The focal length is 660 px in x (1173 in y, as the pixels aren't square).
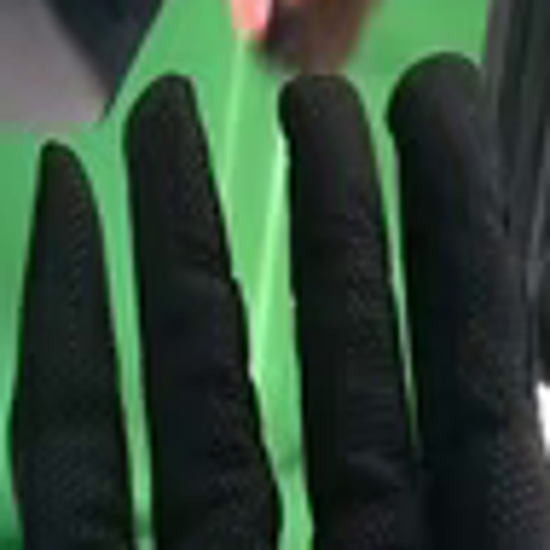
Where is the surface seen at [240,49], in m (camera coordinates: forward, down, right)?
(1.363, -0.258, -0.069)

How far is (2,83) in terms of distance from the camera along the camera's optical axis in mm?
797

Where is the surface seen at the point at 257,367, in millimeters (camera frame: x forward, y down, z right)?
(1431, 115, -36)

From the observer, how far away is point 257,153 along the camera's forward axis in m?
1.393

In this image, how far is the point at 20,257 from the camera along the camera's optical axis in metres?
1.316

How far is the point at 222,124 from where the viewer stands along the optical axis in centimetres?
136.6

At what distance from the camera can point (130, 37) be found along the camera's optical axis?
33.57 inches

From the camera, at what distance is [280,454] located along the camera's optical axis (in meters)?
1.455

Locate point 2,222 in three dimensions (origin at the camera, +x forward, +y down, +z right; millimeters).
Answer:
(1300, -55, -526)

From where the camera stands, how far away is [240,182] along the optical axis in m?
1.390

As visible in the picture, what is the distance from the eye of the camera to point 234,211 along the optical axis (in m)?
1.393

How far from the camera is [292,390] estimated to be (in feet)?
4.774
